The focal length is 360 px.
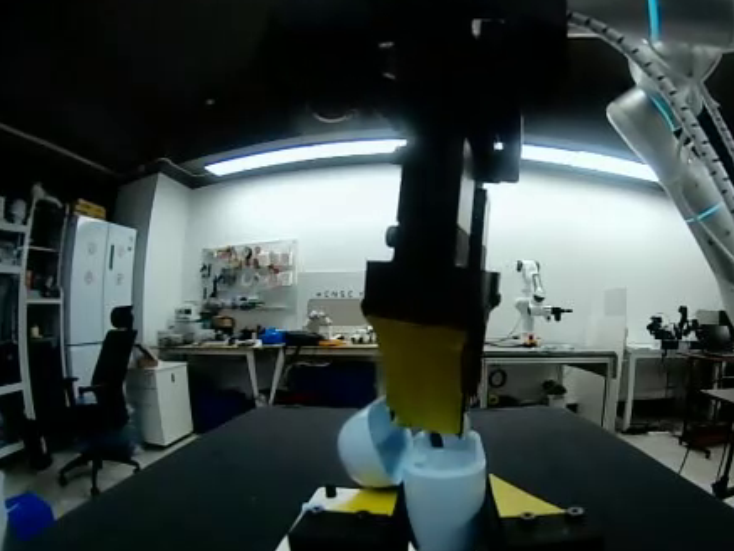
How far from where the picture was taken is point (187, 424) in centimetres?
255.9

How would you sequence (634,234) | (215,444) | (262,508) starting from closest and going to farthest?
(262,508)
(215,444)
(634,234)

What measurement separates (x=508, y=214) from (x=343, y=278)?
1639 millimetres

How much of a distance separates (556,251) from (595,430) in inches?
113.96

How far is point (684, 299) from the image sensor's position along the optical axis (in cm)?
258.0

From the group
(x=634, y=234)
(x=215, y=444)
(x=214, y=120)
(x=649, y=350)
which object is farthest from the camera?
(x=214, y=120)

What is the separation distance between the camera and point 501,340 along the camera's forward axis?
2.644 meters

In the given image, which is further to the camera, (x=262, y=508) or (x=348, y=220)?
(x=348, y=220)

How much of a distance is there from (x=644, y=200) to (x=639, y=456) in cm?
372.4

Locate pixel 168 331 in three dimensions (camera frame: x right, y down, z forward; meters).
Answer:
(-2.078, 0.451, 3.227)

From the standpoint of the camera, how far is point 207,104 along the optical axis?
3.253 metres

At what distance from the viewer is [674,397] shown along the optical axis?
243.3 cm

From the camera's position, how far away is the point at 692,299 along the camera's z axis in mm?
2555

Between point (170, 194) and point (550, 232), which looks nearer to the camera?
point (550, 232)

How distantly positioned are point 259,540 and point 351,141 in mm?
3009

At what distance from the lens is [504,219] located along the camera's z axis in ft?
10.212

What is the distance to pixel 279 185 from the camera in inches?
142.54

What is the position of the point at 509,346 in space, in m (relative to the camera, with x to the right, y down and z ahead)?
(0.996, 0.490, 2.302)

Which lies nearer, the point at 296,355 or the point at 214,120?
the point at 296,355

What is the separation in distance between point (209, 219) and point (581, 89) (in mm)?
4012

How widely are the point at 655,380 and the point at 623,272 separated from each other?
3.821 feet

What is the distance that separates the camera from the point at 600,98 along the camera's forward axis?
2574 mm

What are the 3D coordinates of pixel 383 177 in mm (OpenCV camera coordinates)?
(131, -971, 3416)
